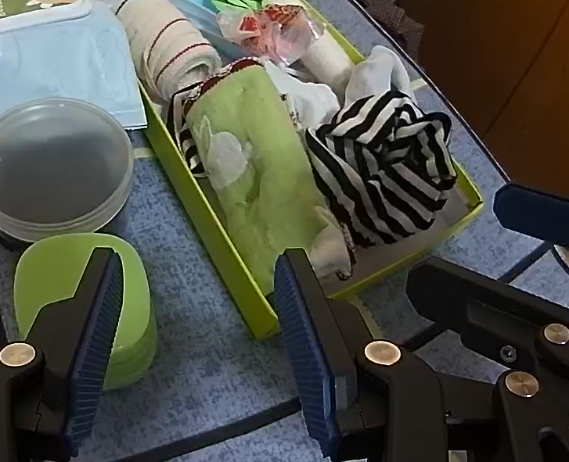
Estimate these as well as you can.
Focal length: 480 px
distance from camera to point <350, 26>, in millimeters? 380
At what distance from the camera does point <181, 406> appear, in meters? 0.200
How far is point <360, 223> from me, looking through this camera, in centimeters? 23.6
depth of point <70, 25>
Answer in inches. 8.2
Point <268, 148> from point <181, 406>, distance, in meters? 0.122
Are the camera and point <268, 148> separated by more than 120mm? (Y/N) Y
